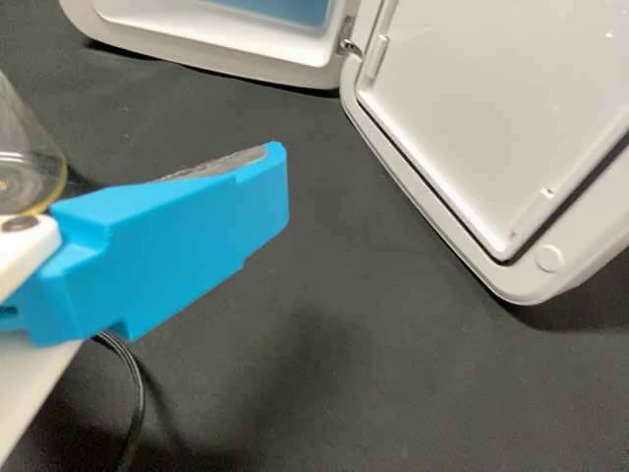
which is nearer, the point at x=557, y=178 or the point at x=404, y=252
=> The point at x=557, y=178.
Please tell me the depth of the door at pixel x=490, y=117 as seen from the camera. Report lengths in cm.
=> 27.3 cm.
Nearer to camera: the point at x=329, y=452, or the point at x=498, y=362?
=> The point at x=329, y=452.
Which one is closer to the lens, the point at x=30, y=185 or the point at x=414, y=69, in this image?
=> The point at x=30, y=185.
Can you tell how far the point at x=51, y=170 is from the camera (cm)?
=> 27.6 cm.
